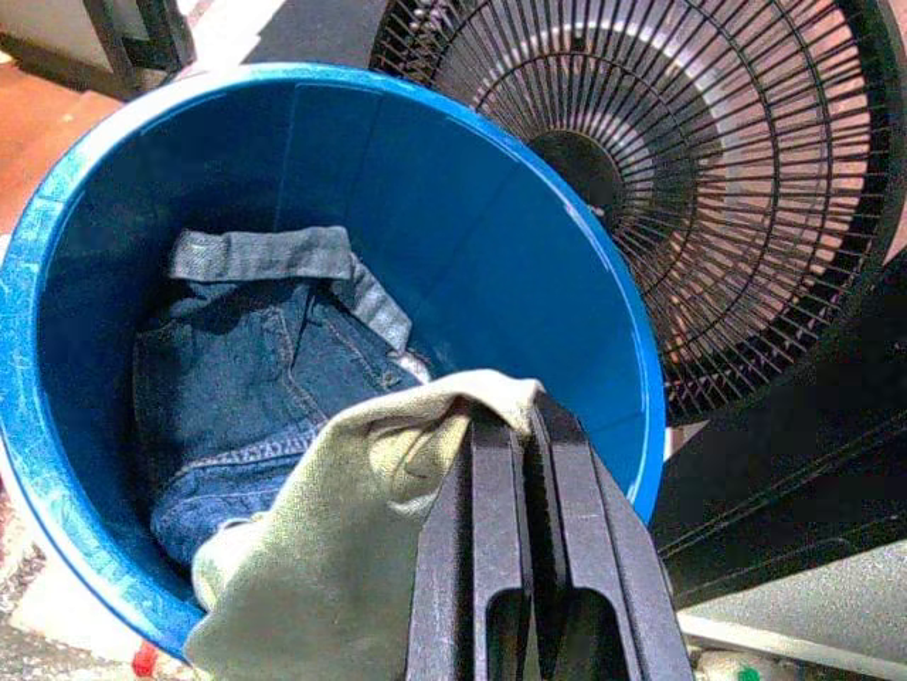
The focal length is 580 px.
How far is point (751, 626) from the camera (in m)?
0.585
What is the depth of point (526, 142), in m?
0.413
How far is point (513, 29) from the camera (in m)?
0.364
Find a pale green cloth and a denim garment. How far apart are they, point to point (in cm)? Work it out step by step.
Pale green cloth: at (306, 585), depth ≈ 12.1 cm
Denim garment: at (275, 334), depth ≈ 38.2 cm
Offset across the image ≈ 10.2 cm
Depth offset = 38.2 - 12.1 = 26.1 cm
Total distance = sqrt(offset across the image^2 + depth offset^2) = sqrt(10.2^2 + 26.1^2) = 28.0 cm
